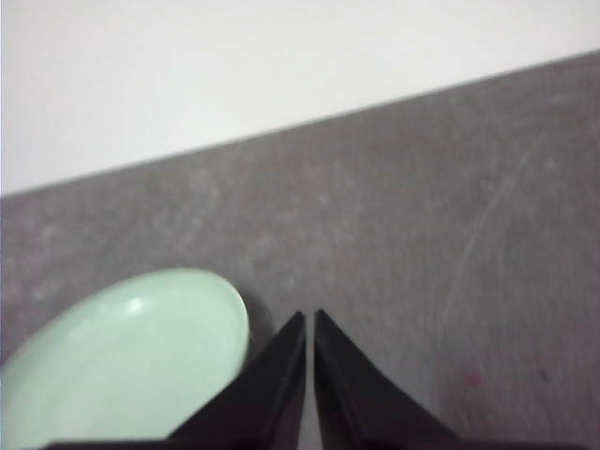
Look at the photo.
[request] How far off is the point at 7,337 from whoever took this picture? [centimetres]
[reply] Roughly 40.8 centimeters.
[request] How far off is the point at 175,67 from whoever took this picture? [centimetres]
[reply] Roughly 68.1 centimeters.
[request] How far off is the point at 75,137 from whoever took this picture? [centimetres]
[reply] Roughly 74.7 centimeters.
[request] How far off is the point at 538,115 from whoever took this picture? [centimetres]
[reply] Roughly 52.3 centimeters.
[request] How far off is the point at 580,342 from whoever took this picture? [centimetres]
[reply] Roughly 24.8 centimeters.
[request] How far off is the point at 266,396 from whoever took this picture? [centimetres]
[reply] Roughly 7.8 centimeters.
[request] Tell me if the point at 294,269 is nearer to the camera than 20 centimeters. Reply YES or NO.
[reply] NO.
